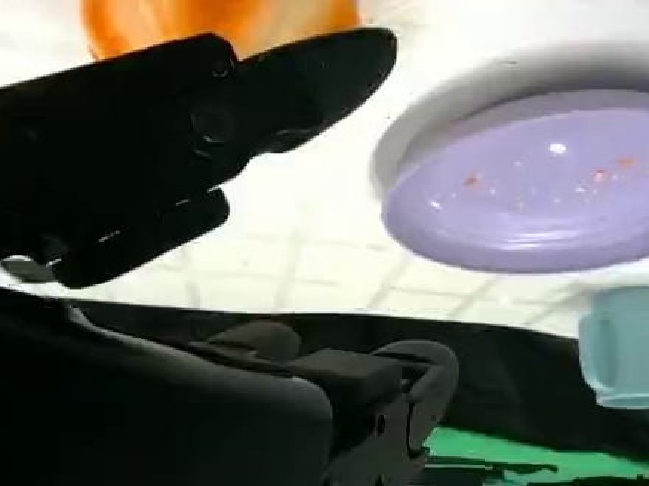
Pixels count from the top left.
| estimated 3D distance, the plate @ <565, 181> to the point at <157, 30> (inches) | 9.1 |
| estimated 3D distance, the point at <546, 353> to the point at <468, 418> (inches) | 6.6 |
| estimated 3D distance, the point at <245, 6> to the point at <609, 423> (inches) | 37.3 |
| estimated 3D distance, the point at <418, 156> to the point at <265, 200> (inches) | 4.9 |
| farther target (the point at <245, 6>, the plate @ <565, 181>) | plate @ <565, 181> |
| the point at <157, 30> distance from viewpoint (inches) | 8.3 |
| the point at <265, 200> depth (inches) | 14.7 |
